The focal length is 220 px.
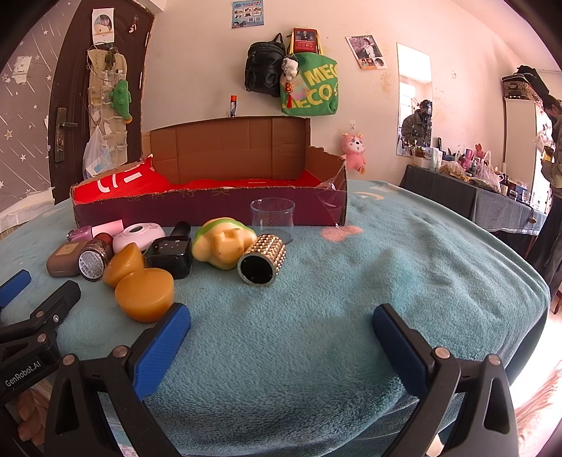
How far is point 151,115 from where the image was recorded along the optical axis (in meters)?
1.185

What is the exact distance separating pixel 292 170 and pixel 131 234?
363 millimetres

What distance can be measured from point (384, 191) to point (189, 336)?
18.82 inches

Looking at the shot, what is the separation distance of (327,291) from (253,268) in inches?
1.96

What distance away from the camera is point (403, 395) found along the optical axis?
2.40 inches

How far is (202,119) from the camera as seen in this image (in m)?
1.221

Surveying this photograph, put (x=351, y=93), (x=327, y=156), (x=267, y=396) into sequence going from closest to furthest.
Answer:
(x=267, y=396) < (x=327, y=156) < (x=351, y=93)

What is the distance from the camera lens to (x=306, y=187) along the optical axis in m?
0.207

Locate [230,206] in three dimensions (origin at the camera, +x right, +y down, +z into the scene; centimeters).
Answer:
(-5.0, -2.2, 21.6)

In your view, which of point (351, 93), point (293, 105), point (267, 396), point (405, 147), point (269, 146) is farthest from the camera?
point (405, 147)

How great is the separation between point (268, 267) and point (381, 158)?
1438mm

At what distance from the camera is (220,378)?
2.86 inches

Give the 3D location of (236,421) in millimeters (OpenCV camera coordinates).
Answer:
(-17, 70, 56)

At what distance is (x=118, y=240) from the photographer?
0.148 meters

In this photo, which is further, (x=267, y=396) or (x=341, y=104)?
(x=341, y=104)

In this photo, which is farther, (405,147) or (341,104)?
(405,147)

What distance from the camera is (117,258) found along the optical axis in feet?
0.401

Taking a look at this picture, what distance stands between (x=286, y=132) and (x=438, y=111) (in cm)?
152.2

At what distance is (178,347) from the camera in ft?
0.273

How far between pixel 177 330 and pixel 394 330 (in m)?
0.098

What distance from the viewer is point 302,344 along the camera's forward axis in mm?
93

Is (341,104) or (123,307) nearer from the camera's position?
(123,307)

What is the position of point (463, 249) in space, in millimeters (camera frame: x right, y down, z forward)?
(200, 19, 178)
